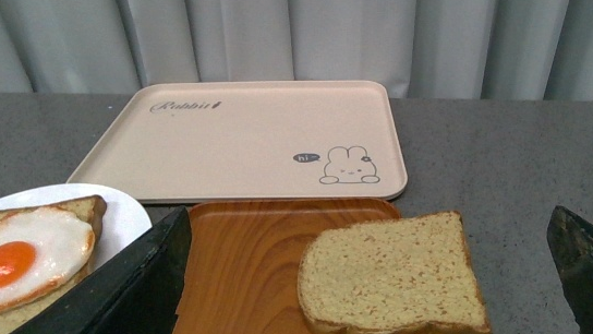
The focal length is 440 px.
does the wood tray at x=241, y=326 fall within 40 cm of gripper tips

Yep.

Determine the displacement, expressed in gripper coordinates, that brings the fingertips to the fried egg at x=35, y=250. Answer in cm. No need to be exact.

24 cm left, 19 cm down, 17 cm forward.

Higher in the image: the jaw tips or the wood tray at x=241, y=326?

The jaw tips.

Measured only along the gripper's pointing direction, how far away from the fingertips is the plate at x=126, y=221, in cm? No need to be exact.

Roughly 22 cm.

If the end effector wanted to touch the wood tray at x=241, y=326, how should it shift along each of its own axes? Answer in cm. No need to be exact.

7 cm left, 24 cm down, 14 cm forward.

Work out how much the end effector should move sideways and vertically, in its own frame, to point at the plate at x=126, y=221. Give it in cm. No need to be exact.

19 cm left, 21 cm down.

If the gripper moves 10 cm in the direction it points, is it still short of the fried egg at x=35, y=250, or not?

Yep.

